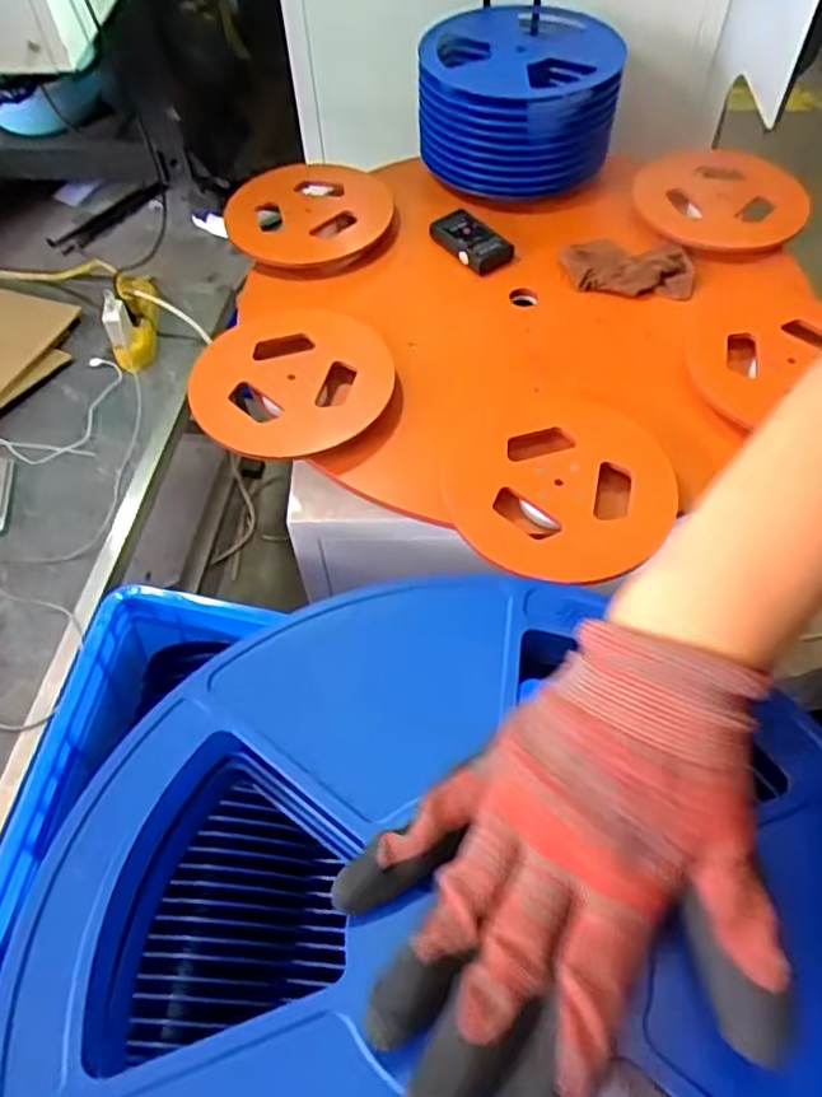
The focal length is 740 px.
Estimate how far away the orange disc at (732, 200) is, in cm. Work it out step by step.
Edges: (633, 200), (810, 200)
True size ≈ 28.6 cm
Apparent size = 810 − 633 = 177 px
Distance from the camera = focal length × true size / apparent size = 740 × 28.6 / 177 = 119.6 cm
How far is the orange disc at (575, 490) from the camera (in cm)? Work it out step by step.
Edges: (443, 490), (679, 490)
True size ≈ 28.9 cm
Apparent size = 679 − 443 = 236 px
Distance from the camera = focal length × true size / apparent size = 740 × 28.9 / 236 = 90.6 cm
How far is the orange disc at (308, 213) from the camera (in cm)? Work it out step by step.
Edges: (224, 215), (394, 215)
True size ≈ 28.6 cm
Apparent size = 394 − 224 = 170 px
Distance from the camera = focal length × true size / apparent size = 740 × 28.6 / 170 = 124.5 cm
